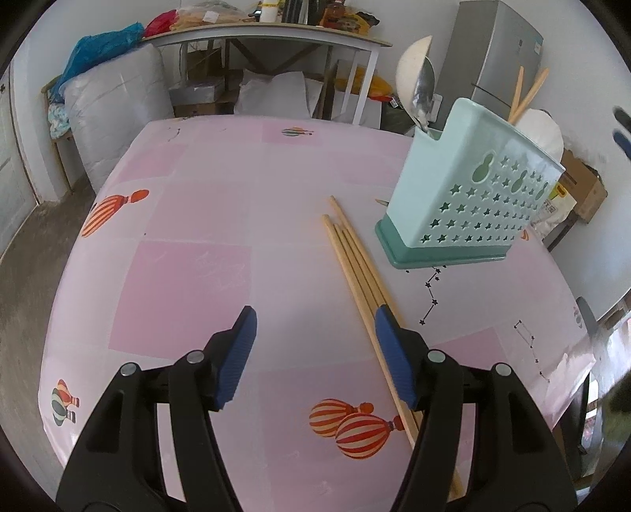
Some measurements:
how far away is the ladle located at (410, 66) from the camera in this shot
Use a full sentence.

From where the picture was taken, the ladle located at (410, 66) is about 10.5 centimetres away.

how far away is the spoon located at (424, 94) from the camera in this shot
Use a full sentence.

From where the picture was taken, the spoon located at (424, 94) is about 11.9 centimetres away.

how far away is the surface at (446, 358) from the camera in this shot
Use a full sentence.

From where the picture was taken, the surface at (446, 358) is about 7.2 centimetres away.

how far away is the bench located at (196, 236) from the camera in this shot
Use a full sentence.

From where the picture was taken, the bench located at (196, 236) is about 17.9 centimetres away.

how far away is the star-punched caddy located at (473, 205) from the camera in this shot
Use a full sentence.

From where the picture was taken, the star-punched caddy located at (473, 205) is about 15.7 centimetres away.

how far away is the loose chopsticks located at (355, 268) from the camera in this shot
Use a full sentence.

From where the picture was taken, the loose chopsticks located at (355, 268) is about 18.3 centimetres away.

